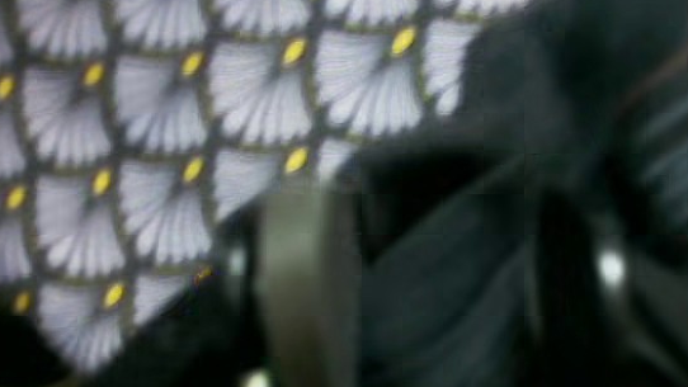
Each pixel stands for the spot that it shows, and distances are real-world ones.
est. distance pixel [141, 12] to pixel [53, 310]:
0.08 meters.
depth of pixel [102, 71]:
0.20 meters.
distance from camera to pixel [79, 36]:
0.20 meters.
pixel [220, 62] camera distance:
0.19 meters.
